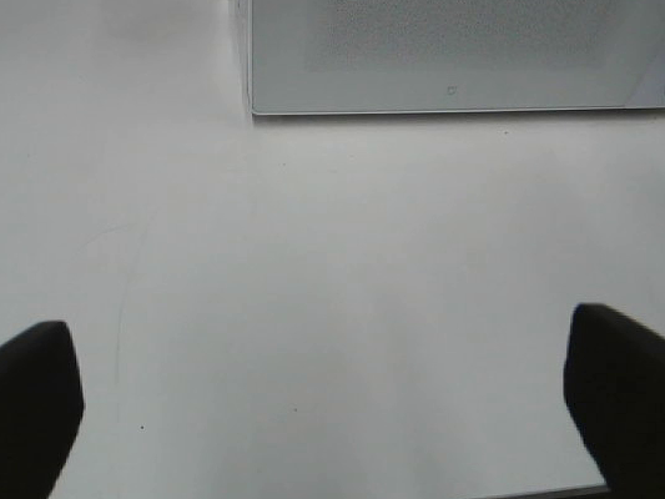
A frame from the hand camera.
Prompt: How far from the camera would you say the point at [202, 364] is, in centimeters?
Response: 39.5

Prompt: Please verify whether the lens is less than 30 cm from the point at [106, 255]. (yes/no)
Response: no

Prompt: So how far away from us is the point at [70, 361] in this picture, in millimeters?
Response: 120

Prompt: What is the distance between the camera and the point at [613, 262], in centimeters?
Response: 47.9

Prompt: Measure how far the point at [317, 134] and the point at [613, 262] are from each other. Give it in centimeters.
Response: 26.0

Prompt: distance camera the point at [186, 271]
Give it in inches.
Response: 17.2

